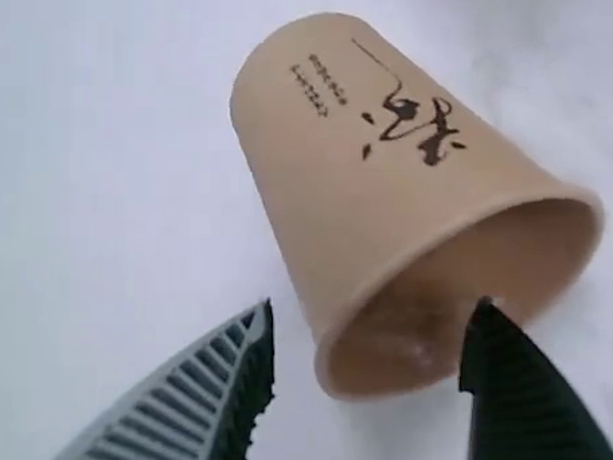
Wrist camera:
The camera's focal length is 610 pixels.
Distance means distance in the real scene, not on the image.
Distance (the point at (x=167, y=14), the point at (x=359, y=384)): 22.5 cm.
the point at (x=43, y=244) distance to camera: 36.6 cm.
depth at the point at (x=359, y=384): 14.0 cm.
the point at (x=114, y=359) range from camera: 30.8 cm.
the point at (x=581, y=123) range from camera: 16.8 cm.
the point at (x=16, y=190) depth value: 39.3 cm.
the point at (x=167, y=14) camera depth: 29.6 cm.
